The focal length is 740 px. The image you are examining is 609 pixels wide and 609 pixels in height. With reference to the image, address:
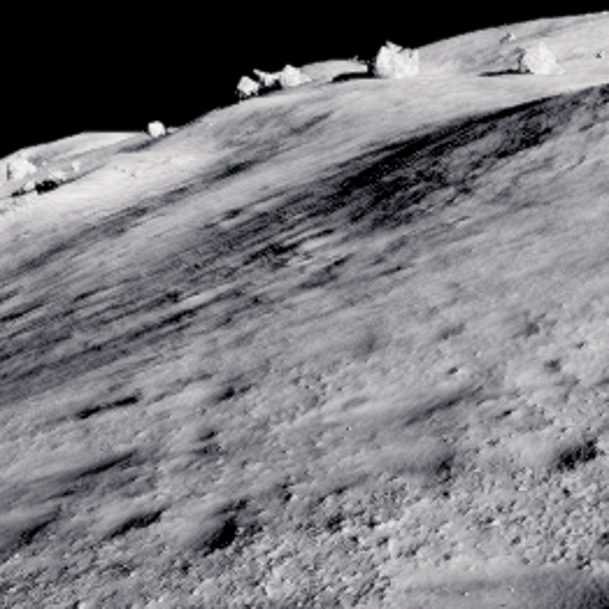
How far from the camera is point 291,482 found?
7356 mm

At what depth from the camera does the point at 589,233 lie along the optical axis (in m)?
14.5

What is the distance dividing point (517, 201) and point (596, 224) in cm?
303

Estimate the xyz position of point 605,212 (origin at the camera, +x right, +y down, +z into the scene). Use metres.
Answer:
(5.41, -1.52, 15.52)

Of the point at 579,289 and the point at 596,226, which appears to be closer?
the point at 579,289

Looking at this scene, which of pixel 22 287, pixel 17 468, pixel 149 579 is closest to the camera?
pixel 149 579

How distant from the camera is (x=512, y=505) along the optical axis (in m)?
6.40

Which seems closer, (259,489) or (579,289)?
(259,489)

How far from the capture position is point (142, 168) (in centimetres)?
4605

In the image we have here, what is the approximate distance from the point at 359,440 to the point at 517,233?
8.53m

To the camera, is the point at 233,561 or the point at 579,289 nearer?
the point at 233,561

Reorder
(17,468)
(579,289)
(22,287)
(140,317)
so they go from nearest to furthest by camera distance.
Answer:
(17,468) → (579,289) → (140,317) → (22,287)

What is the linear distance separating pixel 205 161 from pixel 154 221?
16.7 metres

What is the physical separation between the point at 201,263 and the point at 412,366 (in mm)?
12022

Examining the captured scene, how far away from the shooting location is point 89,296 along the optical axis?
69.9 ft

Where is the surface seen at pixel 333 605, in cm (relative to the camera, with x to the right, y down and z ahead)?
(22, 218, 521)

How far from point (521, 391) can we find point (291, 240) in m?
12.0

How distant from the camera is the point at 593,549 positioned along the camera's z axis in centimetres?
567

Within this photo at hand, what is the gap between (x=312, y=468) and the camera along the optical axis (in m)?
7.62

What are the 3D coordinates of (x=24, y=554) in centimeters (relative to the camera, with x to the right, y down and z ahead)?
(-267, 237, 652)

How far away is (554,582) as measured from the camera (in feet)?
17.4

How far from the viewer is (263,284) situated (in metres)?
16.5

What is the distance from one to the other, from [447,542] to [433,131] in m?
29.6
